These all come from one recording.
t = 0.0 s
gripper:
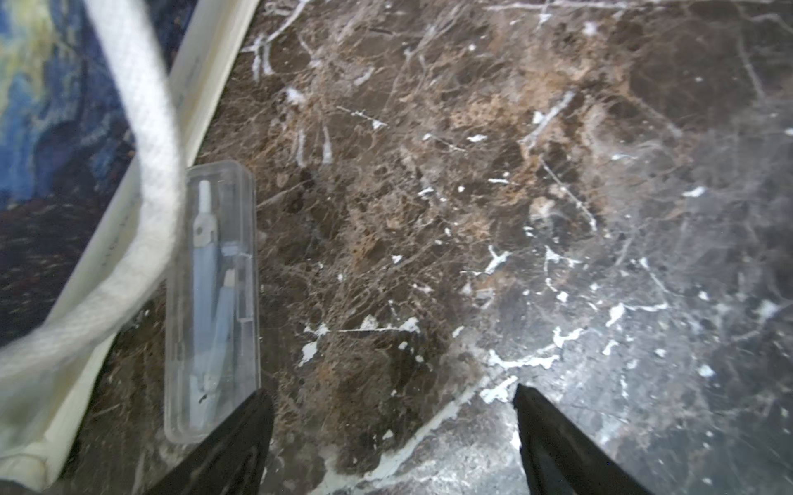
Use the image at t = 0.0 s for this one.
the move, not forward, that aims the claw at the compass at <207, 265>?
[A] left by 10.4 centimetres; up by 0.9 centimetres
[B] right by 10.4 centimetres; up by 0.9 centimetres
[A] left by 10.4 centimetres; up by 0.9 centimetres
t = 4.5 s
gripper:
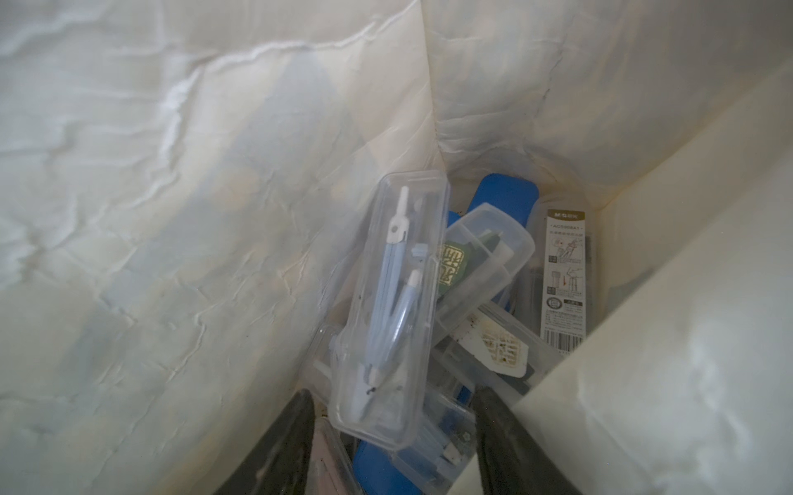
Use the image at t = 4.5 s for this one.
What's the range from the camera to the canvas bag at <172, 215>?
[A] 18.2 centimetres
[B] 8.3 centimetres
[B] 8.3 centimetres
